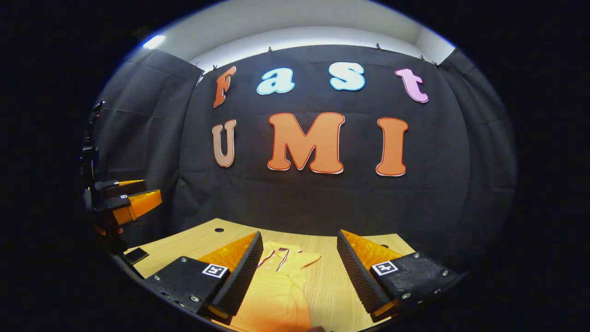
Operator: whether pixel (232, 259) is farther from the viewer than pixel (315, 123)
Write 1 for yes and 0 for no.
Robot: 0
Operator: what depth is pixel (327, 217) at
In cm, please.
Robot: 68.9 centimetres
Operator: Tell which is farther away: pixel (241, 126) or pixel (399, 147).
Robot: pixel (241, 126)
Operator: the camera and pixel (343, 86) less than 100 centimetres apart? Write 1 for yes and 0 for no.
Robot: 1
